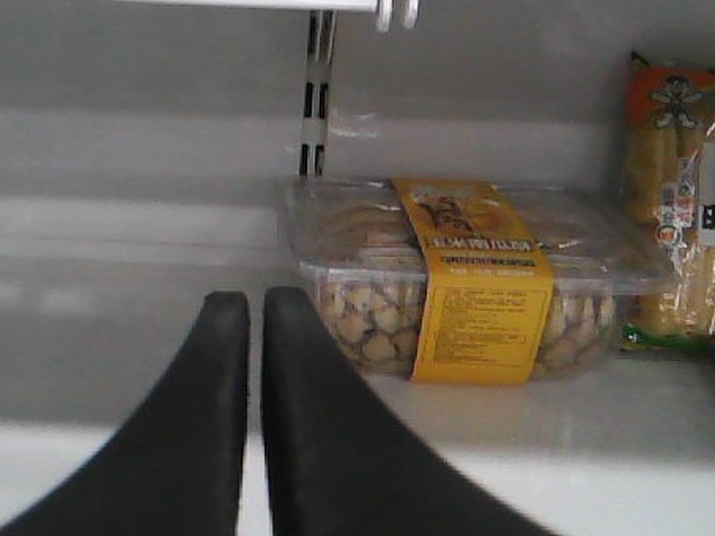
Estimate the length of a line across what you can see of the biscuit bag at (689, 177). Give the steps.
Real span ≈ 19.2 cm
Edge pixels: (689, 68), (689, 347)
Apparent span = 347 − 68 = 279 px
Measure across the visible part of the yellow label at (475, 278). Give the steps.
Real span ≈ 7.2 cm
Edge pixels: (429, 283), (551, 271)
Apparent span = √((551 − 429)² + (283 − 271)²) = 123 px
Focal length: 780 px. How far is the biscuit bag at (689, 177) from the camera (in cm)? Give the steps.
Depth = focal length × real span / apparent span = 780 × 19.2 / 279 = 53.7 cm
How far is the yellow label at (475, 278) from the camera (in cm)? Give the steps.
Depth = focal length × real span / apparent span = 780 × 7.2 / 123 = 45.7 cm
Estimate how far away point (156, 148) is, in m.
0.61
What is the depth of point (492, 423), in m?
0.47
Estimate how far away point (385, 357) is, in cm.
49.6
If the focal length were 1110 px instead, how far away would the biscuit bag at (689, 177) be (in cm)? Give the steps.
Depth = focal length × real span / apparent span = 1110 × 19.2 / 279 = 76.4 cm
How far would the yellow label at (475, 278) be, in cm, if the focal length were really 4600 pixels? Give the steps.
Depth = focal length × real span / apparent span = 4600 × 7.2 / 123 = 269.3 cm
